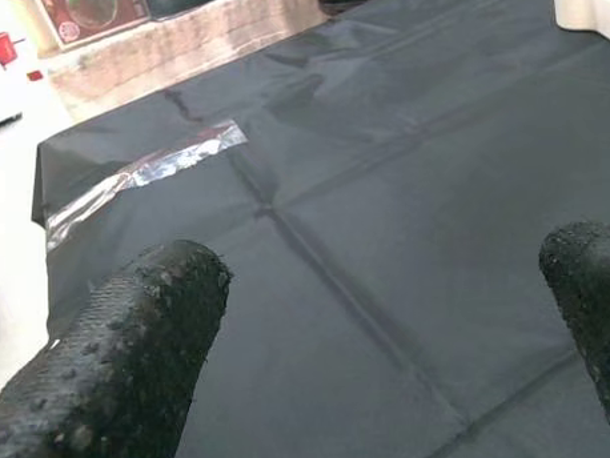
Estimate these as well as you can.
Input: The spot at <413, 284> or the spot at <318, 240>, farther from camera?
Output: The spot at <318, 240>.
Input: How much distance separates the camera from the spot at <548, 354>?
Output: 8.0 inches.
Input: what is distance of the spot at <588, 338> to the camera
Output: 3.4 inches.
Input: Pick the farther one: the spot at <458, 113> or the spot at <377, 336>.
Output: The spot at <458, 113>.
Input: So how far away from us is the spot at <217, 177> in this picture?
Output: 16.1 inches.
